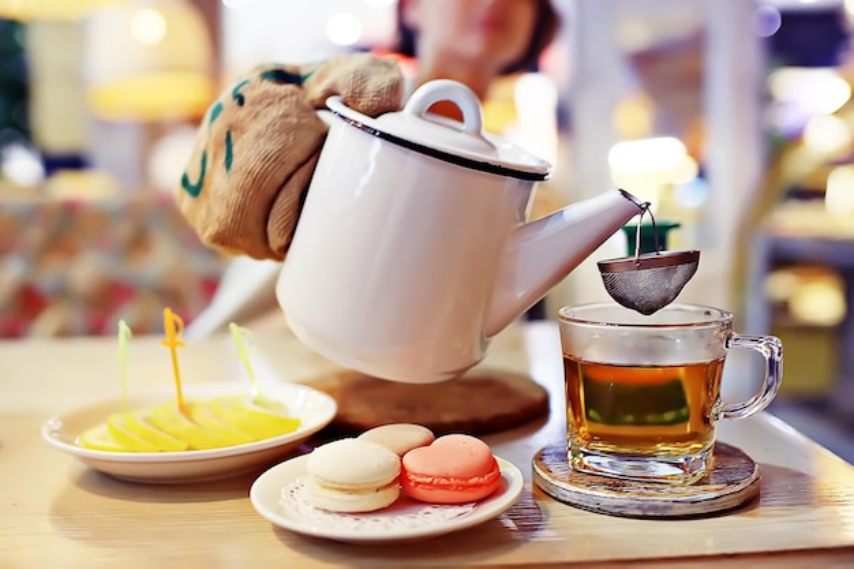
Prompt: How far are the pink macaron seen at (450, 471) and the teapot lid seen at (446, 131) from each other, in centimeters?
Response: I get 19.0 centimeters.

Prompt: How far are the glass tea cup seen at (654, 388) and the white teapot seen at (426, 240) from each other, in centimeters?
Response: I get 13.6 centimeters.

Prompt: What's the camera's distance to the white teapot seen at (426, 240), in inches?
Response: 26.3 inches from the camera.

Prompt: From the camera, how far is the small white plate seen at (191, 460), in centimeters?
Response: The small white plate seen at (191, 460) sits about 62.3 centimeters away.

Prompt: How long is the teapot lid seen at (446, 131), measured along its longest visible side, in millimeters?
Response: around 120 millimeters

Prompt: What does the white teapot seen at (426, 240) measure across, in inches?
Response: Somewhere near 7.3 inches.

